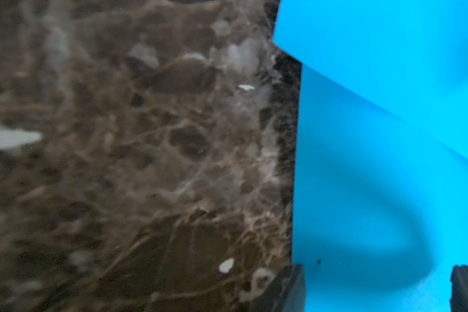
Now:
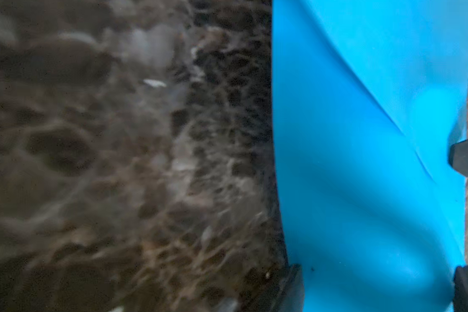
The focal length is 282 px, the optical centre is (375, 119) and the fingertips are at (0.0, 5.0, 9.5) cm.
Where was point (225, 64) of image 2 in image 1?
[296, 66]
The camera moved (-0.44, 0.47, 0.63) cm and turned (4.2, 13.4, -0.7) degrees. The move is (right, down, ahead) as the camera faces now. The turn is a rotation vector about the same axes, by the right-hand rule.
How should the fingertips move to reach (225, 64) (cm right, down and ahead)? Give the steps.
Same point in image 1: (296, 66)
Lens distortion: small
Corrected for the turn = (296, 66) rotated by (-4.2, -13.4, 0.7) degrees = (220, 82)
Disparity in y = 82 - 64 = 18 px
Pixels from centre = 82 - 119 = -37 px
Depth = (focal length × move down - pixels from centre × move ahead) / disparity = (282 × 0.47 - (-37) × 0.63) / 18 = (132.54 - (-23.31)) / 18 = 155.85 / 18 = 8.7 cm
Right of the camera = (x - centre x) × depth / focal length = (225 - 375) × 8.7 / 282 = -4.6 cm
Down from the camera = (y - centre y) × depth / focal length = (64 - 119) × 8.7 / 282 = -1.7 cm
From the fingertips = (right, down, depth) - fingertips = (-4.6, -1.7, 8.7) - (0.0, 5.0, 9.5) = (-4.6, -6.7, -0.8) cm
Between the fingers? no
